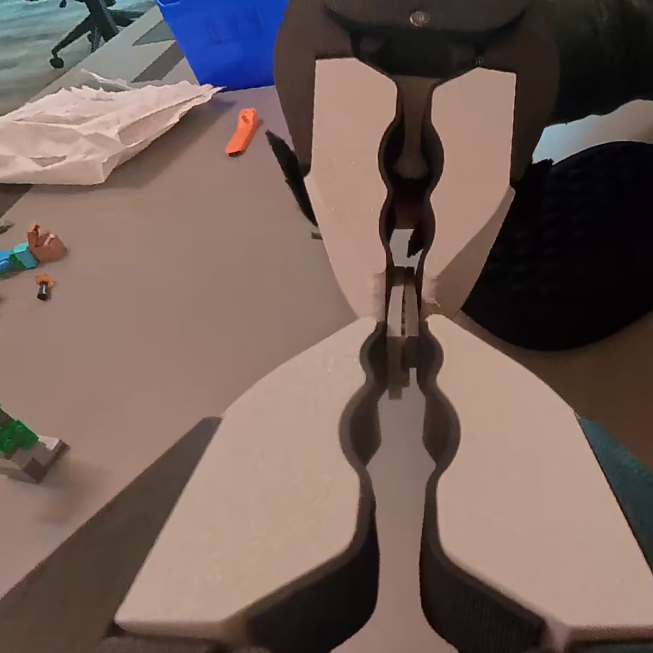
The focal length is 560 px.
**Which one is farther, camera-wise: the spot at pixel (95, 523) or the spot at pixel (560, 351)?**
the spot at pixel (560, 351)

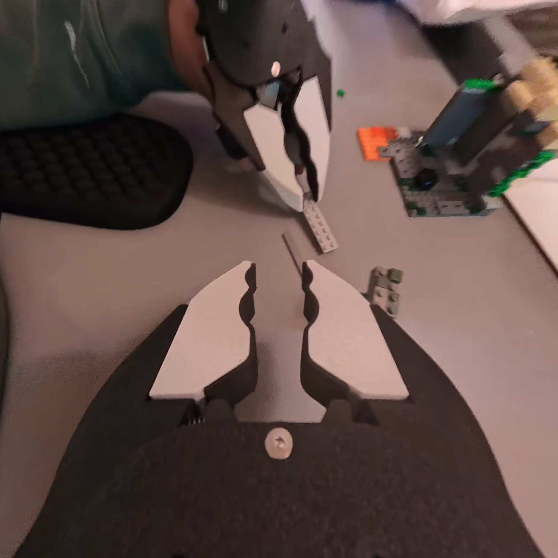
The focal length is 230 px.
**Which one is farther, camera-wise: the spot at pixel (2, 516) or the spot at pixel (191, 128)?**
the spot at pixel (191, 128)

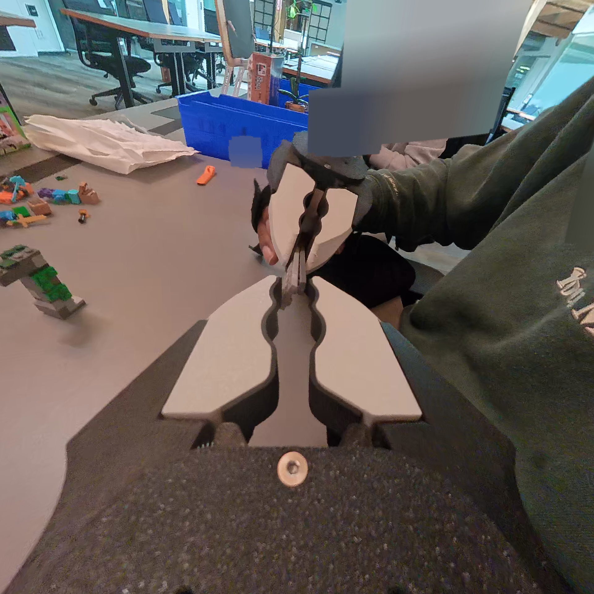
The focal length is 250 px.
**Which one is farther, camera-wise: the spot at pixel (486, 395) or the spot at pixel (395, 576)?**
the spot at pixel (486, 395)

